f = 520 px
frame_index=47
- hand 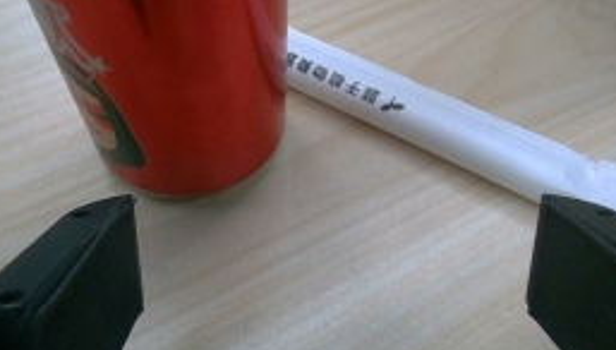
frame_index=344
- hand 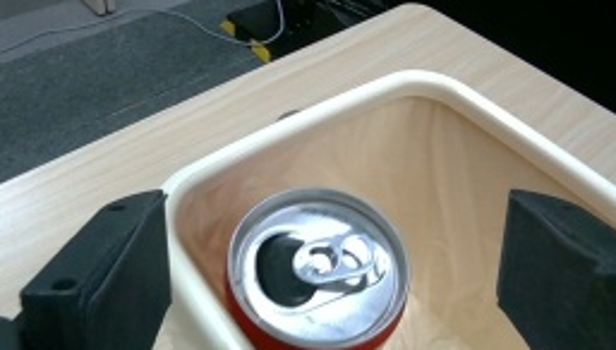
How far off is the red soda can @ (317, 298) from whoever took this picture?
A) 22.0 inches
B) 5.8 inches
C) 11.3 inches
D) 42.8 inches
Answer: B)
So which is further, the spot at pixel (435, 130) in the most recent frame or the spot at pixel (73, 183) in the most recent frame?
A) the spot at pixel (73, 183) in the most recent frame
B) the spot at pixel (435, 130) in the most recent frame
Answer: A)
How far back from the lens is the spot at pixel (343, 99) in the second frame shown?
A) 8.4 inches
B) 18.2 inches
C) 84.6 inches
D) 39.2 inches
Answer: A)
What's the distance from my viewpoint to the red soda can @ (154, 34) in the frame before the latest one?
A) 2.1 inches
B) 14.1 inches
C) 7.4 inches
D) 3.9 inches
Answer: D)
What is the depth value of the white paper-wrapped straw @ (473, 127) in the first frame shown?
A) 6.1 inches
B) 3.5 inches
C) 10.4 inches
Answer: A)
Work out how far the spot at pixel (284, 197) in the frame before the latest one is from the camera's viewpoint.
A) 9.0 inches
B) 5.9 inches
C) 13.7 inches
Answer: B)
